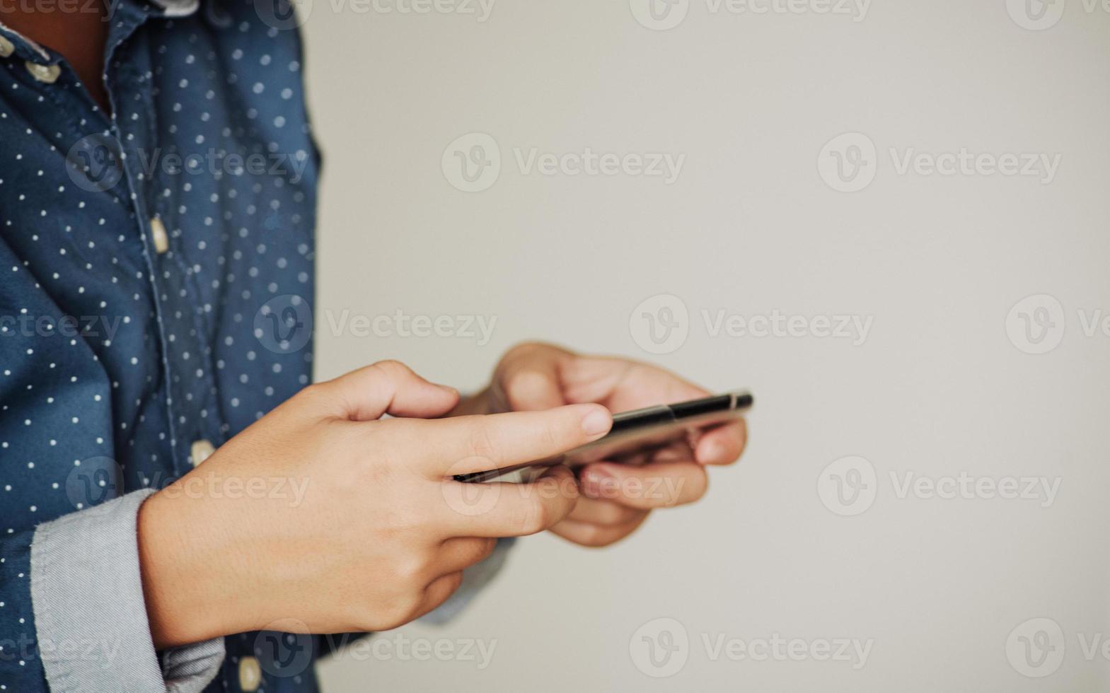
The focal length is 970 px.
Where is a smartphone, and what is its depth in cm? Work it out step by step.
Pixel: (635, 436)
Edges: (458, 480), (753, 400)
Span in the image = √((753 - 458)² + (480 - 400)²) = 306 px
Actual span ≈ 10.2 cm
Distance from the camera = focal length · actual span / span in the image = 970 · 10.2 / 306 = 32.3 cm
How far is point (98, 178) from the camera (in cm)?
32.5
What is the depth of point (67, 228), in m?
0.310
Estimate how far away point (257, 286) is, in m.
0.394
